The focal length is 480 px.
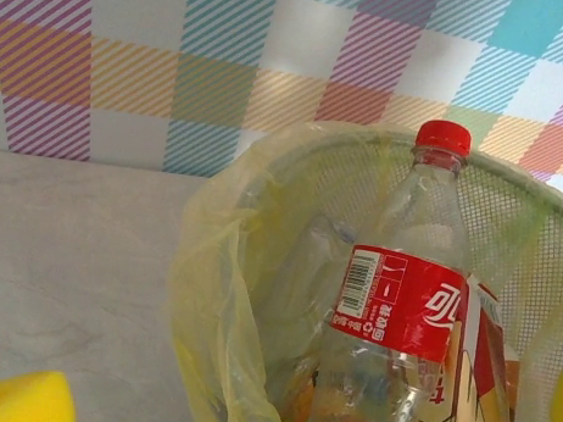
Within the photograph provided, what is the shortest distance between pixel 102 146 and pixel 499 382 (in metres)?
0.505

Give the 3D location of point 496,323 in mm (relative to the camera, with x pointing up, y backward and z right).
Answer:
(-72, -296, 137)

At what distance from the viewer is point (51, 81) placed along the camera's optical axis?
1.716ft

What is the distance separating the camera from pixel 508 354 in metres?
0.329

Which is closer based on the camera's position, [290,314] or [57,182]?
[290,314]

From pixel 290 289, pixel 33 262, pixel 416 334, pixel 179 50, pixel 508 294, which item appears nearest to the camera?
pixel 416 334

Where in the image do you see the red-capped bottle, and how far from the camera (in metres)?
(406, 301), 0.230 metres

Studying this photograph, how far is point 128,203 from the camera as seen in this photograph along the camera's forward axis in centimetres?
57.4

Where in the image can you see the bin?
(211,311)

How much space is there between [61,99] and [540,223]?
493mm

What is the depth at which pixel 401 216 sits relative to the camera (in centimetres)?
25.2

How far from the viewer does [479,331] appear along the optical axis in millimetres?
272

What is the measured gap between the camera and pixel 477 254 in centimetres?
34.8

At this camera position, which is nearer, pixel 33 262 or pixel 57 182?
pixel 33 262

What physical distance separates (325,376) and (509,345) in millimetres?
175

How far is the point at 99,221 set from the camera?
54.4cm

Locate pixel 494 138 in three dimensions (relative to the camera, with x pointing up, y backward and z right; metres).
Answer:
(0.106, -0.684, 0.312)

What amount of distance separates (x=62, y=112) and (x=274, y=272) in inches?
14.54

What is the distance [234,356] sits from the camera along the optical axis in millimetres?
156
